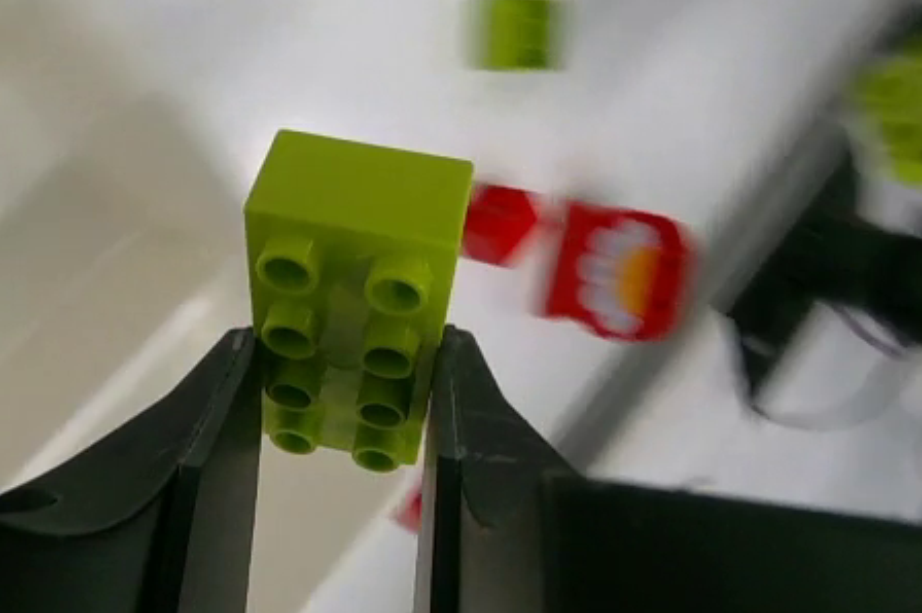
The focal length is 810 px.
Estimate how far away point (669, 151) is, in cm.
46.3
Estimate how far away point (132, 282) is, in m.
0.28
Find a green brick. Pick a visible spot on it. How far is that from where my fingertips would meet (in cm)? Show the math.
Where the fingertips would meet: at (322, 353), depth ≈ 14.9 cm
Green brick: at (517, 27), depth ≈ 35.0 cm
Forward = object depth - fingertip depth = 35.0 - 14.9 = 20.1 cm
Right of the fingertips ≈ 7.6 cm
Down from the fingertips ≈ -11.8 cm
Distance = √(forward² + right² + down²) = √(20.1² + 7.6² + (-11.8)²) = 24.5 cm
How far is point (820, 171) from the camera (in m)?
0.56
